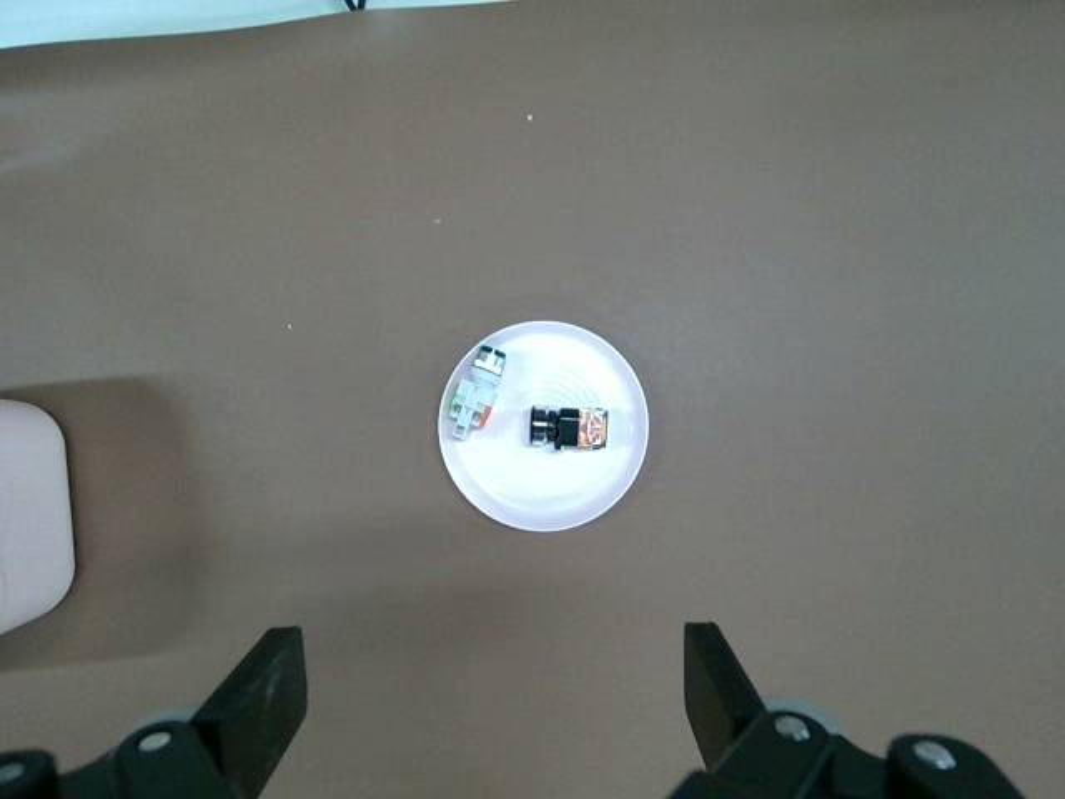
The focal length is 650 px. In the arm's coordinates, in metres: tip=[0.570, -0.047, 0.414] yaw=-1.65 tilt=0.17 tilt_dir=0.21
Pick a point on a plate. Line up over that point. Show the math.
Plate: pixel (541, 490)
Where the gripper would land: (544, 491)
Gap right in the image ≈ -0.002 m
Gap up in the image ≈ 0.001 m
Image right, in the arm's axes = (cos(yaw), sin(yaw)) = (cos(-1.65), sin(-1.65)) = (-0.079, -0.997)
Image up, in the arm's axes = (-sin(yaw), cos(yaw)) = (0.997, -0.079)
Move = gap right × image right + gap up × image up = -0.002 × (-0.079, -0.997) + 0.001 × (0.997, -0.079) = (0.001, 0.002) m
Goal = tip + move = (0.570, -0.047) + (0.001, 0.002) = (0.571, -0.045) m
Length of the move = √(0.001² + 0.002²) = 0.002 m
Lined up before moving (within 0.02 m)? 0.002 < 0.02, so yes
